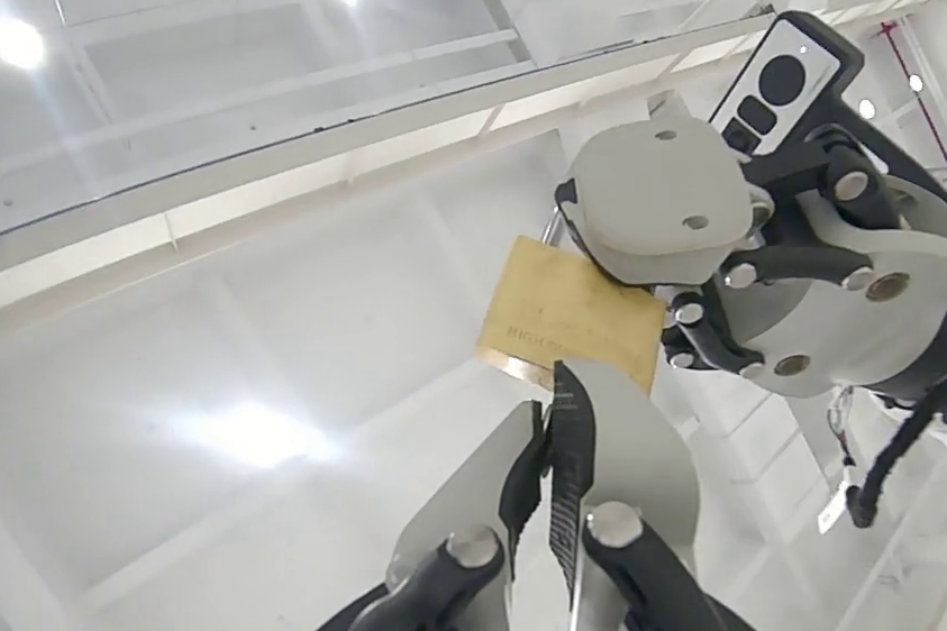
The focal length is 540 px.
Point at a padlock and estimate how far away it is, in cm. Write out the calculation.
Position in the image: (556, 308)
Endpoints: (493, 297), (657, 355)
Size in the image = √((657 − 493)² + (355 − 297)²) = 174 px
Actual size ≈ 4.7 cm
Distance from the camera = focal length × actual size ÷ size in the image = 540 × 4.7 ÷ 174 = 14.6 cm
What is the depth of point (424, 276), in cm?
276.5
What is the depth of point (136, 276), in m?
2.008
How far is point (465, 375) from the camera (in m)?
2.732
